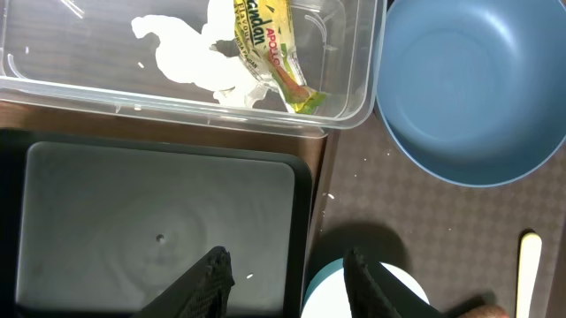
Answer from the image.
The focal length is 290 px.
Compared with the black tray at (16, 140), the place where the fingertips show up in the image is lower.
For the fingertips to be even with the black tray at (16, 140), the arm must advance 0.152 m.
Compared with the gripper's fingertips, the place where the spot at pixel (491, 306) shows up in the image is lower.
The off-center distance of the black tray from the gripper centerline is 0.228 m to the left.
